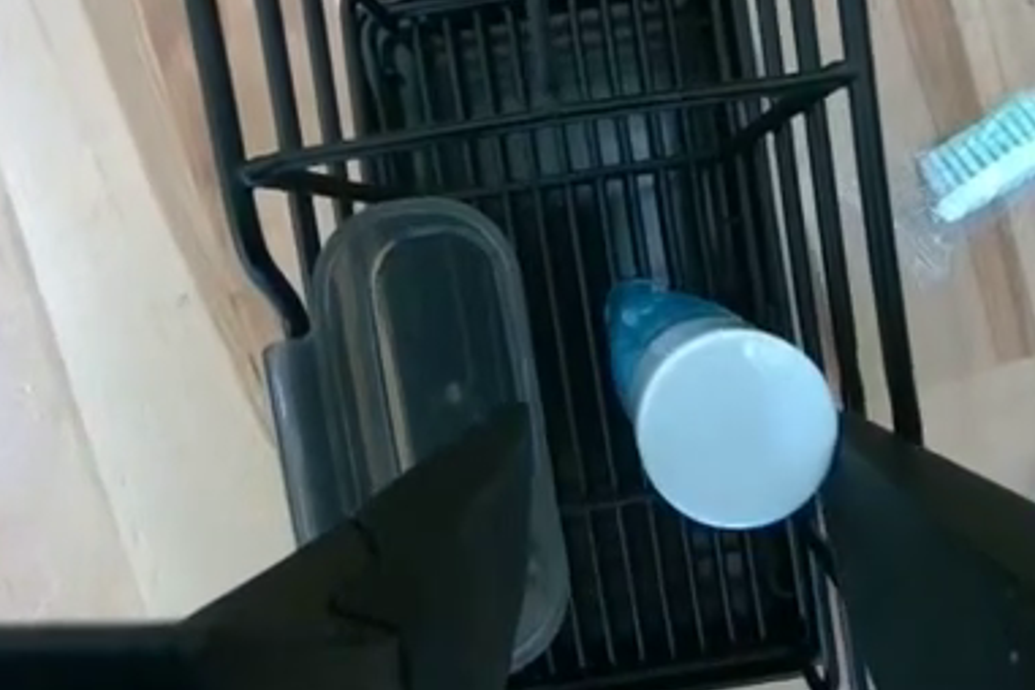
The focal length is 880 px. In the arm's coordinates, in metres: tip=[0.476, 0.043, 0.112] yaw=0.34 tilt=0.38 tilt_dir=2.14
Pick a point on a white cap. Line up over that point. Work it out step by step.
White cap: pixel (721, 411)
Spot straight below the gripper: (678, 444)
Offset right in the picture ≈ 0.005 m
Offset up in the picture ≈ 0.005 m
Picture right, in the arm's axes = (cos(yaw), sin(yaw)) = (cos(0.34), sin(0.34)) = (0.943, 0.333)
Picture up, in the arm's axes = (-sin(yaw), cos(yaw)) = (-0.333, 0.943)
Move = offset right × picture right + offset up × picture up = 0.005 × (0.943, 0.333) + 0.005 × (-0.333, 0.943) = (0.003, 0.006) m
Goal = tip + move = (0.476, 0.043) + (0.003, 0.006) = (0.479, 0.049) m
Length of the move = √(0.003² + 0.006²) = 0.007 m
Lined up to begin with (within 0.02 m)? 0.007 < 0.02, so yes
